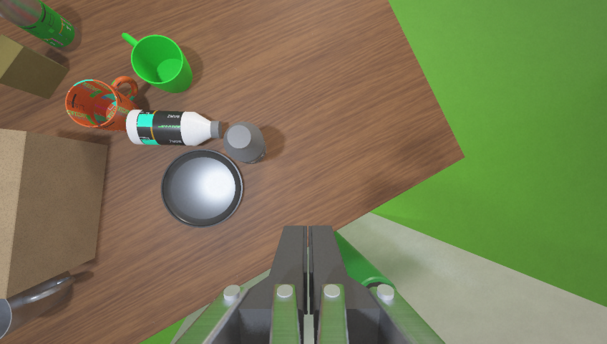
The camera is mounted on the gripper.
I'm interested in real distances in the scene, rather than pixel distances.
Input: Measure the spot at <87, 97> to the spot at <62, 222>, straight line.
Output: 193 millimetres
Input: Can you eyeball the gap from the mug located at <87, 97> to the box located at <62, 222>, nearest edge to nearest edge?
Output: 24 millimetres
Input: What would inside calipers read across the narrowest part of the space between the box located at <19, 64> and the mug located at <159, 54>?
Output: 116 millimetres
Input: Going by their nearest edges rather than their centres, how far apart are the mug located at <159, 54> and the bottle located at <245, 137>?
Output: 122 millimetres
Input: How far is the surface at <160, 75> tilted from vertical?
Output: 90 degrees
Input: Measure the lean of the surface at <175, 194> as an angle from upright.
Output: 90 degrees
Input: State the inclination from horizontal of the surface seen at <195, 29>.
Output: 0 degrees
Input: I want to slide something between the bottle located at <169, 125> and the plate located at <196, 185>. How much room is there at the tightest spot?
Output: 9 millimetres
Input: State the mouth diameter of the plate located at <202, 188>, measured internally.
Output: 137 millimetres
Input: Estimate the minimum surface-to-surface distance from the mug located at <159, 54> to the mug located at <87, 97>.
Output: 15 millimetres
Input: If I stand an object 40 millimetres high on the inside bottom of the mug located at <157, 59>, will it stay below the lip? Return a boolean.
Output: true
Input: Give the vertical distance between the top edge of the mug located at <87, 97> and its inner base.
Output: 74 millimetres
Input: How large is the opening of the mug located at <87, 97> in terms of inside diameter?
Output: 67 millimetres
